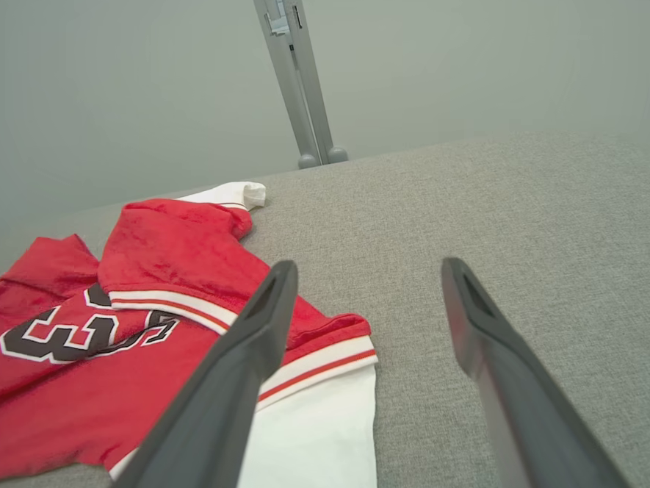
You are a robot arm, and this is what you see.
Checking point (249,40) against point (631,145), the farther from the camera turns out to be point (249,40).
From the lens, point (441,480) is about 17.6 centimeters away.
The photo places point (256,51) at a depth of 64.8 centimeters.
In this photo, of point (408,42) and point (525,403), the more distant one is point (408,42).
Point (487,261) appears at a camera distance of 26.9 centimeters.
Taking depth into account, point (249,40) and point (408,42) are 28.6 centimeters apart.
